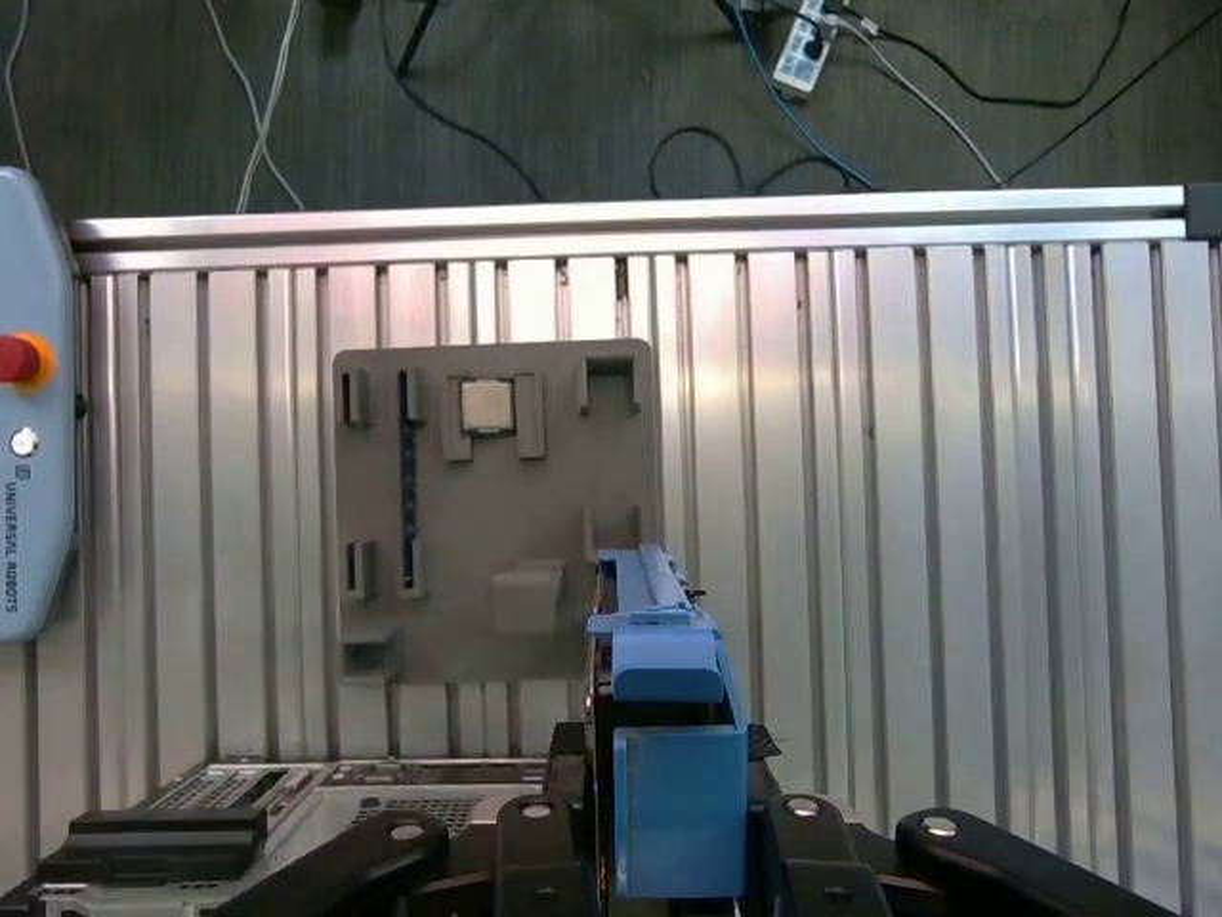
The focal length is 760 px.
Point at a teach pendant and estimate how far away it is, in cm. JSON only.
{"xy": [29, 480], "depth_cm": 46.3}
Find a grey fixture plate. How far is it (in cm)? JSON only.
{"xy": [499, 505], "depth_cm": 48.9}
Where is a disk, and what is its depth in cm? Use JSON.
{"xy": [659, 660], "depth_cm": 12.8}
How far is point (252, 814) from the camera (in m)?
0.359
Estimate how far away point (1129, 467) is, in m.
0.500
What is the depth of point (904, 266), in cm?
50.4
